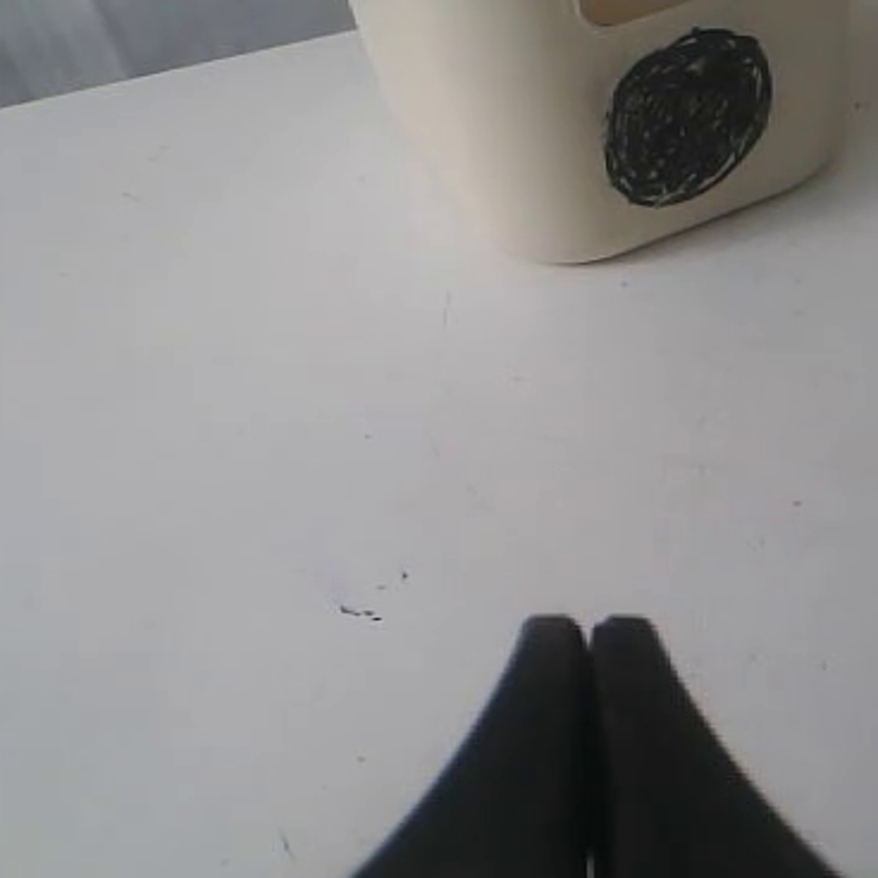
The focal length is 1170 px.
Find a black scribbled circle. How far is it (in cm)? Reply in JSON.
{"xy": [688, 113], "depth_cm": 43.0}
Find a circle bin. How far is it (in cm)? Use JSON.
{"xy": [600, 118], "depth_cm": 41.7}
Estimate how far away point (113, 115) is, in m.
0.669
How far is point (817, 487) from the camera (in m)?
0.352
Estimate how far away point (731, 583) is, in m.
0.328
